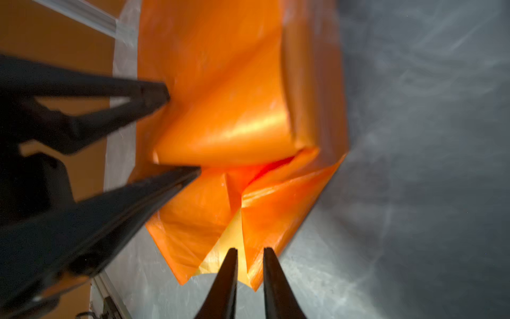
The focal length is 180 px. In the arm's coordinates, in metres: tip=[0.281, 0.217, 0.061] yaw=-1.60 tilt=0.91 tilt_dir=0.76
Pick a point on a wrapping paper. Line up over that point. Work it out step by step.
Wrapping paper: pixel (247, 59)
Going straight down, the gripper lands at: (291, 238)
Gap right in the picture ~ 0.027 m, ignoring height (the point only appears left of the landing spot because of the viewpoint)
Gap up in the picture ~ 0.079 m
Picture right, in the arm's axes = (cos(yaw), sin(yaw)) = (cos(-1.60), sin(-1.60)) = (-0.029, -1.000)
Picture up, in the arm's axes = (-sin(yaw), cos(yaw)) = (1.000, -0.029)
Move = gap right * picture right + gap up * picture up = 0.027 * (-0.029, -1.000) + 0.079 * (1.000, -0.029) = (0.078, -0.029) m
New position = tip + move = (0.281, 0.217) + (0.078, -0.029) = (0.359, 0.188) m
Length of the move = sqrt(0.078**2 + (-0.029)**2) = 0.083 m
Lined up to begin with (within 0.02 m)? 0.083 >= 0.02, so no
